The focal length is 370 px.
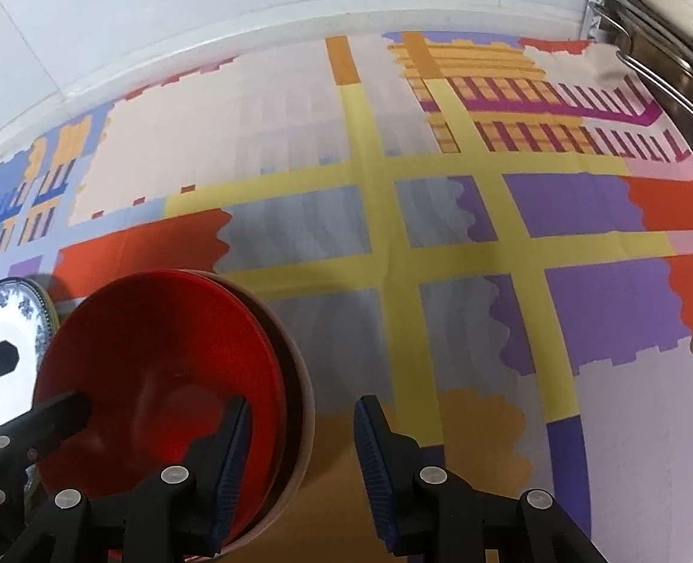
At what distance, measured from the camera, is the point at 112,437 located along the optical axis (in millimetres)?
146

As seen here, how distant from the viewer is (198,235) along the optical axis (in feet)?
0.842

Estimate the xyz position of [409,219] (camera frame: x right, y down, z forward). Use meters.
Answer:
(0.044, -0.042, 0.247)

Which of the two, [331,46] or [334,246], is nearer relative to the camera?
[334,246]

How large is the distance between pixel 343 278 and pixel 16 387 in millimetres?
267

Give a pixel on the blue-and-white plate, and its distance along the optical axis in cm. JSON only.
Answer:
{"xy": [0, 327], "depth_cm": 21.6}

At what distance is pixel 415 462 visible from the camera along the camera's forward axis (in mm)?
83

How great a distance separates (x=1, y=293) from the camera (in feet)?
0.734

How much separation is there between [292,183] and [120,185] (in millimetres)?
177

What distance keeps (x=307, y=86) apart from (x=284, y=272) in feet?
0.697

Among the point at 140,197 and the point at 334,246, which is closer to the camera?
the point at 334,246

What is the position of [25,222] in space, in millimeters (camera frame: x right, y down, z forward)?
(-363, -77, 300)

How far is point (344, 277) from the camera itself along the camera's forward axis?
0.754ft

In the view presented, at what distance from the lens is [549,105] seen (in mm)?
305

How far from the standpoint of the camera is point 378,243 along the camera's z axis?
9.45 inches

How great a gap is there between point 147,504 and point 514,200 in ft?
0.902

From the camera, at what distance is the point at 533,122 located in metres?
0.292
